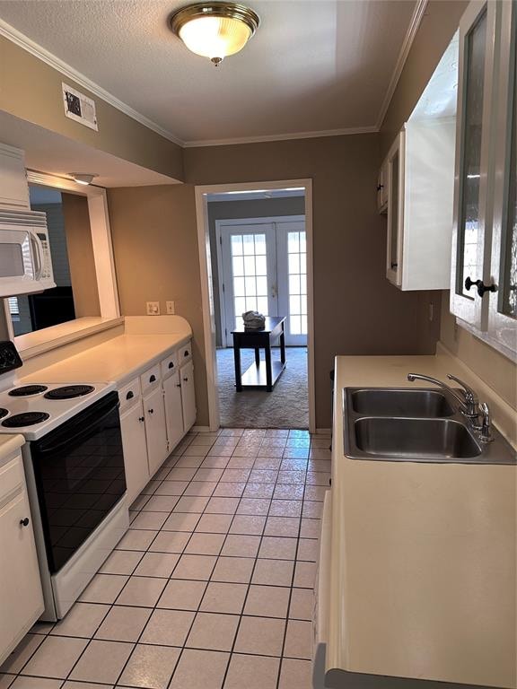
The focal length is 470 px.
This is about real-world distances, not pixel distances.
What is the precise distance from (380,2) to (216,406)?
10.6 feet

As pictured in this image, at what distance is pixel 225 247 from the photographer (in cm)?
780

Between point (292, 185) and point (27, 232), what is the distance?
2.16m

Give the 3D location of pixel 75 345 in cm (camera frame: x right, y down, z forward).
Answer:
(-134, 1, 343)

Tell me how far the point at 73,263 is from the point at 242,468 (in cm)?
228

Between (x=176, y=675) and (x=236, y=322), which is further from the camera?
(x=236, y=322)

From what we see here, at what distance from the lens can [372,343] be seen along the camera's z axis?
385 cm

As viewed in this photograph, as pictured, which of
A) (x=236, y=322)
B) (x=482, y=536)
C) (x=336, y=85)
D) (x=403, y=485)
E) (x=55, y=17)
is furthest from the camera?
(x=236, y=322)

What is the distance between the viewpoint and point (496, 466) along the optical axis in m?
1.40

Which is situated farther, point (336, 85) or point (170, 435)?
point (170, 435)

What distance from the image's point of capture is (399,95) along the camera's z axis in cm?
243

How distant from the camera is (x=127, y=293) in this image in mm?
4117

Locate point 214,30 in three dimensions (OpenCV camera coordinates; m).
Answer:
(-0.17, -1.24, 1.84)

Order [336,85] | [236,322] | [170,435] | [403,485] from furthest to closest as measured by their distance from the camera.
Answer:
1. [236,322]
2. [170,435]
3. [336,85]
4. [403,485]

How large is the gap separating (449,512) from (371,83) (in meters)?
2.37

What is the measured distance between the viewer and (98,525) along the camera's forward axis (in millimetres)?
2424

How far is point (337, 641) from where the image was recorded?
2.66 ft

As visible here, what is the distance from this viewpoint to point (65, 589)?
6.94ft

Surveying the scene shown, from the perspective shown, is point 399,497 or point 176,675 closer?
point 399,497

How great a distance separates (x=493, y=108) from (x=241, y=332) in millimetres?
4629

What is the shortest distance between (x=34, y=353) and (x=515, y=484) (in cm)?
271

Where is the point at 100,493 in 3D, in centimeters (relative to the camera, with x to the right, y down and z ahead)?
(-83, 78, 244)

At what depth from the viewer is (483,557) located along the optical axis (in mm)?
1007
